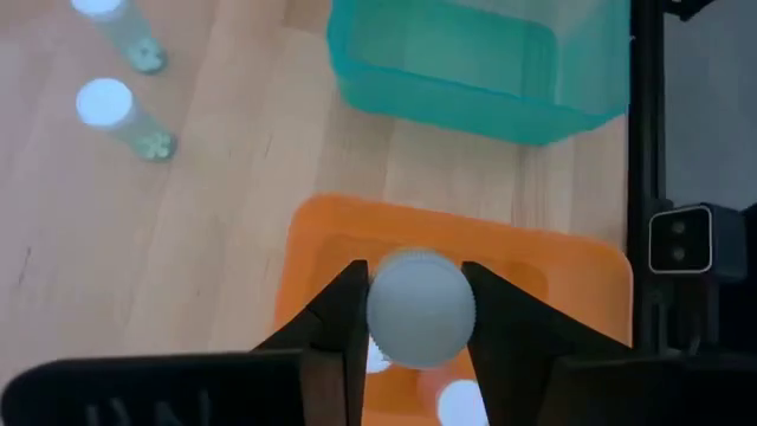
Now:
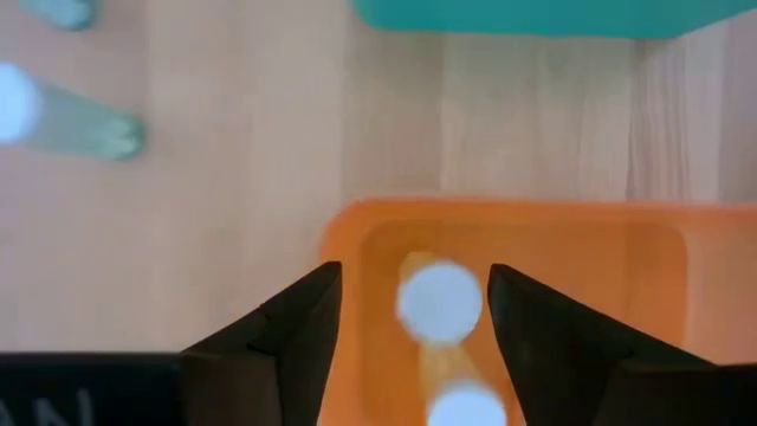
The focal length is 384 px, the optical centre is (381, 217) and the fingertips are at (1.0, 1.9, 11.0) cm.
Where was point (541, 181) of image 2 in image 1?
[455, 211]
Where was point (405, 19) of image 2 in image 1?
[370, 104]
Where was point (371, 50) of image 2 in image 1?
[346, 120]
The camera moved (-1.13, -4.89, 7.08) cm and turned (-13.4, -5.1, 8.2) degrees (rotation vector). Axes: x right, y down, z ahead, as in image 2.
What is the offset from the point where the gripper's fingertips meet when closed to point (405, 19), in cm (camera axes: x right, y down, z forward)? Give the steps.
Same point in image 1: (370, 104)
Lens distortion: small
With the camera's turn undone = (370, 104) rotated by (13.4, 5.1, -8.2) degrees = (380, -2)
Parallax in x = 380 − 405 = -25 px
Pixels from centre = 380 − 381 = -1 px
Depth = (focal length × move right − pixels from centre × move ahead) ÷ parallax = (384 × (-1.13) − (-1) × 7.08) ÷ (-25) = (-433.92 − (-7.08)) ÷ (-25) = -426.84 ÷ (-25) = 17.1 cm
Right of the camera = (x − centre x) × depth ÷ focal length = (405 − 381) × 17.1 ÷ 384 = 1.1 cm
Down from the camera = (y − centre y) × depth ÷ focal length = (19 − 217) × 17.1 ÷ 384 = -8.8 cm
From the fingertips = (right, down, depth) − fingertips = (1.1, -8.8, 17.1) − (1.0, 1.9, 11.0) = (0.1, -10.7, 6.1) cm
Between the fingers? no
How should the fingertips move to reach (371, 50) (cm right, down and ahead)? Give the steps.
Same point in image 1: (346, 120)
Lens distortion: small
With the camera's turn undone = (346, 120) rotated by (13.4, 5.1, -8.2) degrees = (357, 22)
Parallax in y = 22 − 50 = -28 px
Pixels from centre = 22 − 217 = -195 px
Depth = (focal length × move down − pixels from centre × move ahead) ÷ parallax = (384 × (-4.89) − (-195) × 7.08) ÷ (-28) = (-1877.76 − (-1380.6)) ÷ (-28) = -497.16 ÷ (-28) = 17.8 cm
Right of the camera = (x − centre x) × depth ÷ focal length = (371 − 381) × 17.8 ÷ 384 = -0.5 cm
Down from the camera = (y − centre y) × depth ÷ focal length = (50 − 217) × 17.8 ÷ 384 = -7.7 cm
From the fingertips = (right, down, depth) − fingertips = (-0.5, -7.7, 17.8) − (1.0, 1.9, 11.0) = (-1.5, -9.6, 6.8) cm
Between the fingers? no
